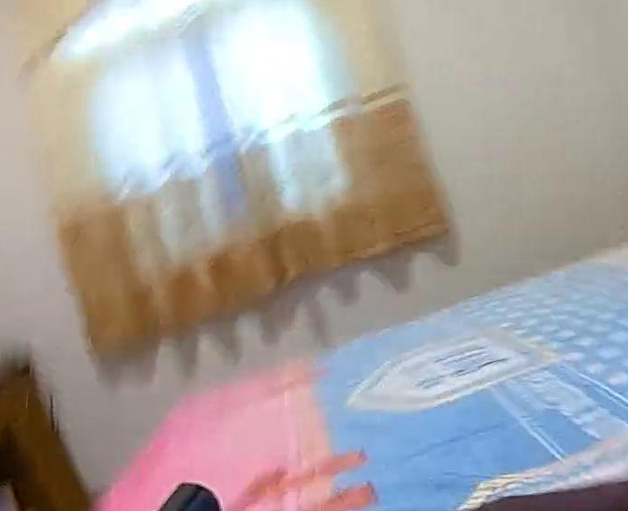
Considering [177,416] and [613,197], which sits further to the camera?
[613,197]

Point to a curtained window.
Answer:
[219, 111]

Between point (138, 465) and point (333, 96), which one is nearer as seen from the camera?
point (138, 465)

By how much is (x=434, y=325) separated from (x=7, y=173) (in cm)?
181.2

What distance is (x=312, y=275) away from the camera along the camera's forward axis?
6.947 ft

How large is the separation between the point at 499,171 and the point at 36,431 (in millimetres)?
2067

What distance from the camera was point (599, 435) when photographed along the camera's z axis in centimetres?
55.5

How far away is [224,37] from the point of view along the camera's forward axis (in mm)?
2024

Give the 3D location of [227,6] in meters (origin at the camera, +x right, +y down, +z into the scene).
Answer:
(-0.377, -0.965, 2.020)

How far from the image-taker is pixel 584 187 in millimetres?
2124

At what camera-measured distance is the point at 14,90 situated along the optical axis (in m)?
2.022

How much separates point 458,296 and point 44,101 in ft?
6.059

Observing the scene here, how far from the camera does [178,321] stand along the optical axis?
204.8 cm

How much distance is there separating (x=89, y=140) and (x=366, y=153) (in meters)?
1.072

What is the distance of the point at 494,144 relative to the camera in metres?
2.113

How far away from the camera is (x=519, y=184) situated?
211.9cm

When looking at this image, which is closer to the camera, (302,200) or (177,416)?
(177,416)

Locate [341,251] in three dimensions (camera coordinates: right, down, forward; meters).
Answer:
(0.100, -0.015, 2.062)
